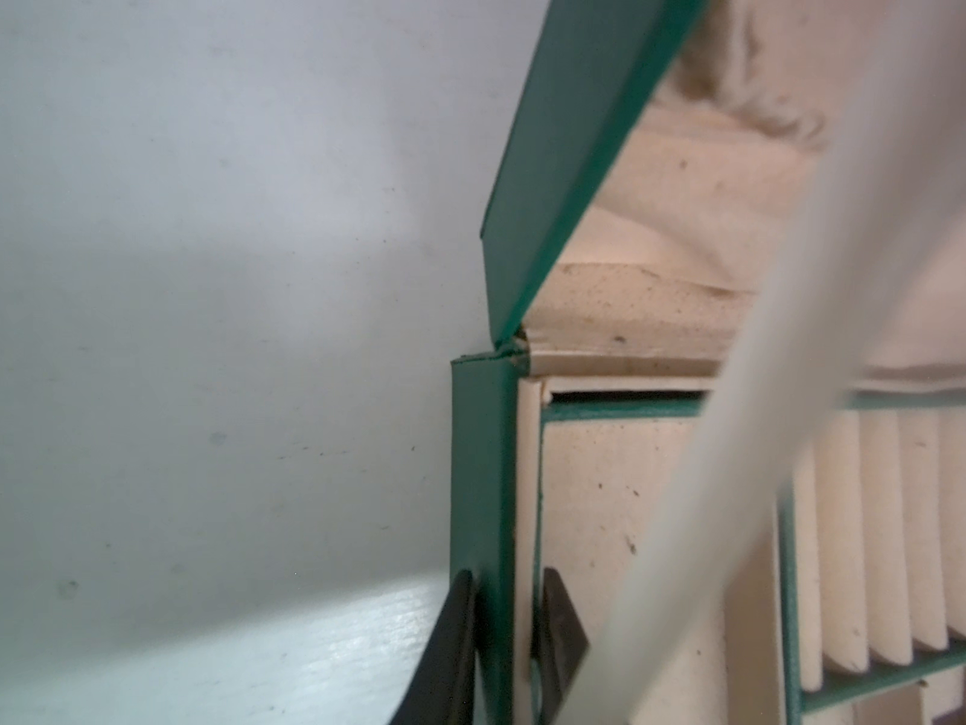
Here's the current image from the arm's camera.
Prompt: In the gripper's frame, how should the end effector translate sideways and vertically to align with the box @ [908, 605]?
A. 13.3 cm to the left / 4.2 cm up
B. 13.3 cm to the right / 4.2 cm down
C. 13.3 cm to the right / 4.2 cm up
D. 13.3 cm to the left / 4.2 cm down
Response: B

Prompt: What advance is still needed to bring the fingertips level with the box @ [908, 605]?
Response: 2.3 cm

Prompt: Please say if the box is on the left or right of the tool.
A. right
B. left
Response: A

